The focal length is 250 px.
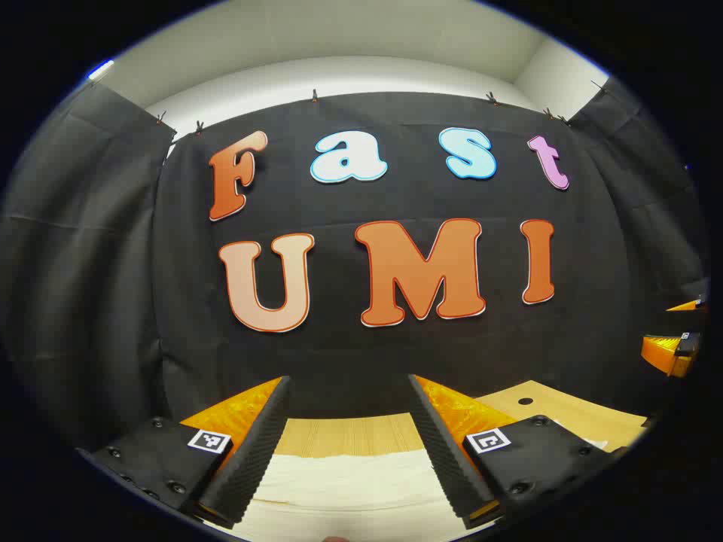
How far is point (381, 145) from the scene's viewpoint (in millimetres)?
717

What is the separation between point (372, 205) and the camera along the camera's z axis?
702 mm

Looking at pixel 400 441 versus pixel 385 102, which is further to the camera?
pixel 385 102

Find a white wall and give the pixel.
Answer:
[334,71]

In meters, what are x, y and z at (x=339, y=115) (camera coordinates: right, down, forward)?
(-0.075, -0.685, 0.749)

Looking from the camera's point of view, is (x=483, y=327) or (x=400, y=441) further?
(x=483, y=327)

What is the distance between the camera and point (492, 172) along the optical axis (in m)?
0.725

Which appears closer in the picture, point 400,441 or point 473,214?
point 400,441

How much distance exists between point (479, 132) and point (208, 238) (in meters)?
1.175

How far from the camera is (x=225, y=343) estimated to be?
726 millimetres

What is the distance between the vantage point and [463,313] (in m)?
0.691

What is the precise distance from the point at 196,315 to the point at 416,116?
118.3cm

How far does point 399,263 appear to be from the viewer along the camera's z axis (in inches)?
27.00

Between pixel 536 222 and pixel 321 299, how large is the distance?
2.708 feet

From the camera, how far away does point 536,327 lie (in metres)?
0.710

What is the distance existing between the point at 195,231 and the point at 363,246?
647mm

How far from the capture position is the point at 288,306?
2.309 ft

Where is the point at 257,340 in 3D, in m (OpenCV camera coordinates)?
(-0.343, 0.262, 0.714)
